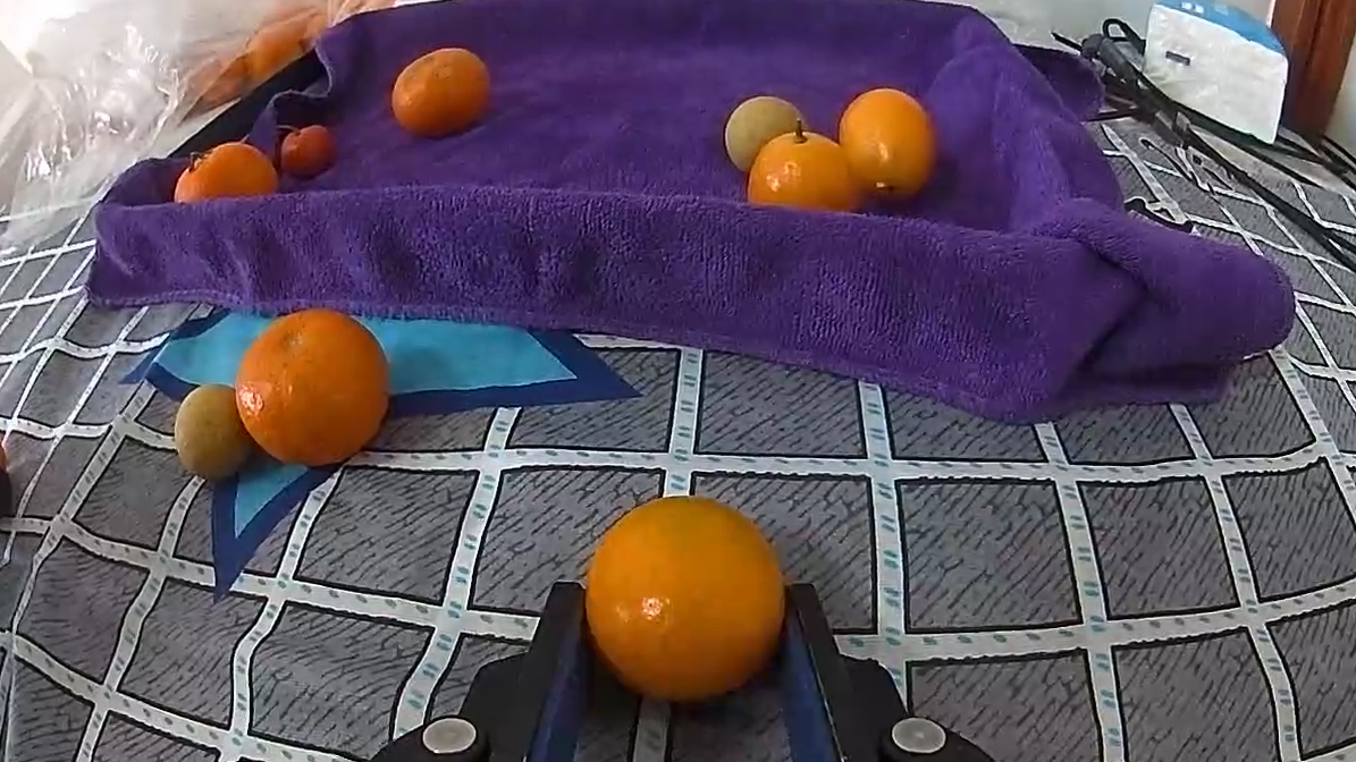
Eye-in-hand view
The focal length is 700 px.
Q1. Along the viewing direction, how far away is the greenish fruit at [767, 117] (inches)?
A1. Maybe 8.0in.

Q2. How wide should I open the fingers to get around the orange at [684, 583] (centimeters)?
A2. My estimate is 3.1cm.

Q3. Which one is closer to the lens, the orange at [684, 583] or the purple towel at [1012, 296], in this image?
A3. I'd say the orange.

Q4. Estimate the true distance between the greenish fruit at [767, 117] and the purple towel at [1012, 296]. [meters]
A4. roughly 0.106m

